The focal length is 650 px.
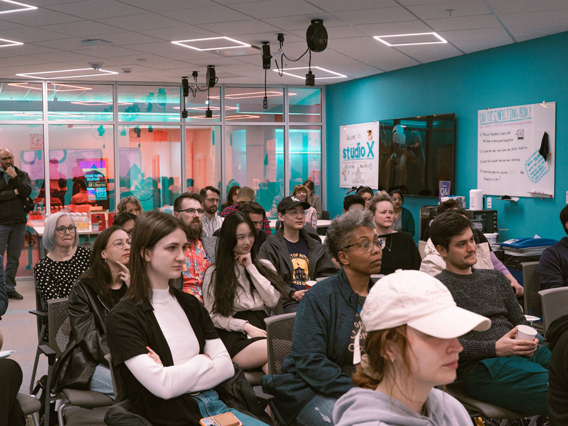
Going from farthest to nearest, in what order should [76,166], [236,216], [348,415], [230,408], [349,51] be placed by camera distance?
[76,166]
[349,51]
[236,216]
[230,408]
[348,415]

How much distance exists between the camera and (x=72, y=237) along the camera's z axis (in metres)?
4.57

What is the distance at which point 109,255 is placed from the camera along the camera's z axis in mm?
3764

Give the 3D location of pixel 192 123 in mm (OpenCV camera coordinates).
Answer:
(-1743, -1692, 12485)

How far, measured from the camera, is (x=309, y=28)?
7294mm

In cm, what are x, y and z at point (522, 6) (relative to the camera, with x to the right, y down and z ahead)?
(235, -203, 657)

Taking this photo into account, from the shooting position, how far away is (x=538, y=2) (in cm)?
640

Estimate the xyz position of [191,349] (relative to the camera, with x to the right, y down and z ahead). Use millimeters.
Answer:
(-370, 551, 2603)

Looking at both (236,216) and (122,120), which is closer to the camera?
(236,216)

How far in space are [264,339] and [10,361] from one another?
133cm

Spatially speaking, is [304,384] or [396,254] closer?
[304,384]

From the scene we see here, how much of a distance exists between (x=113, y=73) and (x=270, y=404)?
8.99 m

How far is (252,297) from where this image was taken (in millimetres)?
4086

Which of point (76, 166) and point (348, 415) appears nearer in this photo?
point (348, 415)

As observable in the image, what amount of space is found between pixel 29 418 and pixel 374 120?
853 cm

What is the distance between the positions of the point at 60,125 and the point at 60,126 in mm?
32

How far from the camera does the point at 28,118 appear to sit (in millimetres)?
11568

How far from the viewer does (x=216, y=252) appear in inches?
162

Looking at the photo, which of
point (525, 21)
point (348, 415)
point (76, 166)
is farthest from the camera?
point (76, 166)

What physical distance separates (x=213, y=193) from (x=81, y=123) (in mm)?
5380

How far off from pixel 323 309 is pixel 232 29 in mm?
5334

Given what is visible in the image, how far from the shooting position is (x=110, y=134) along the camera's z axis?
12091 mm

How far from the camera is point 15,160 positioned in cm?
1141
